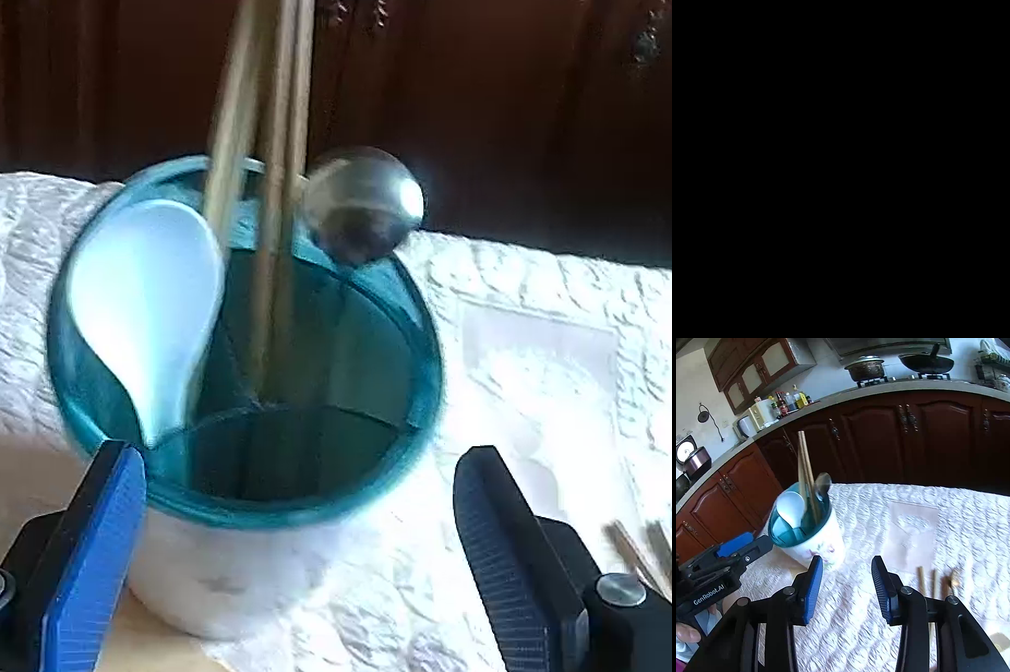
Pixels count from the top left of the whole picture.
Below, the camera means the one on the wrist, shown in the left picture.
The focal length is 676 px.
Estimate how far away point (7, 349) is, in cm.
30.4
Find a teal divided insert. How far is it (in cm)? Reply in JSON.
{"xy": [238, 460], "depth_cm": 21.9}
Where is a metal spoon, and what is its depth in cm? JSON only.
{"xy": [362, 221], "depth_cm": 23.6}
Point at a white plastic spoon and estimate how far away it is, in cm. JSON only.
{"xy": [147, 309], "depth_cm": 21.5}
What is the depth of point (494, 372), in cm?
35.0
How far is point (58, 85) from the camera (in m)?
0.882
